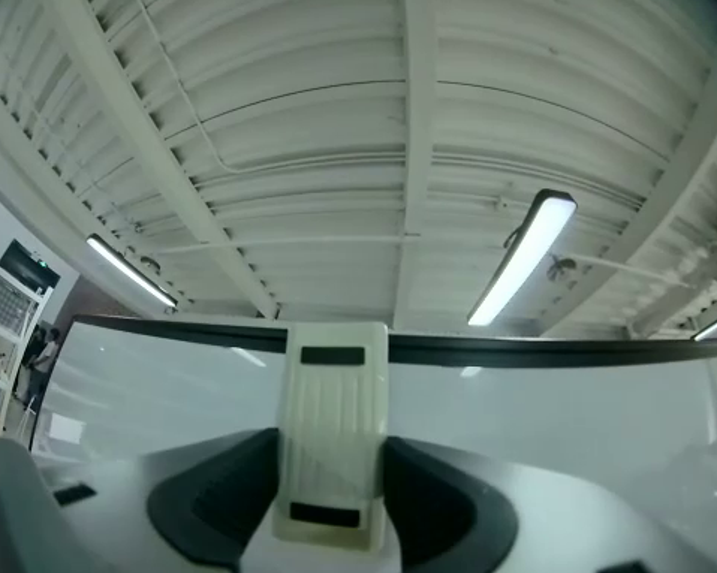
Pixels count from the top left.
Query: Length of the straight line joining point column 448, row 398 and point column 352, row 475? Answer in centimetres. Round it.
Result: In the real scene, point column 448, row 398 and point column 352, row 475 are separated by 8 centimetres, point to point.
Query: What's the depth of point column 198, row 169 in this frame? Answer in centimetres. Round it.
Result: The distance between the lens and point column 198, row 169 is 127 centimetres.
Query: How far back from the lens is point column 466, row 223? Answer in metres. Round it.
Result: Seen from the camera, point column 466, row 223 lies at a depth of 1.51 metres.
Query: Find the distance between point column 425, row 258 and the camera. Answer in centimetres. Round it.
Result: From the lens, point column 425, row 258 is about 184 centimetres away.
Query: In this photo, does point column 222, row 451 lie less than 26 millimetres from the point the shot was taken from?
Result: no
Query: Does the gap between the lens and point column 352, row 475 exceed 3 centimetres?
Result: yes
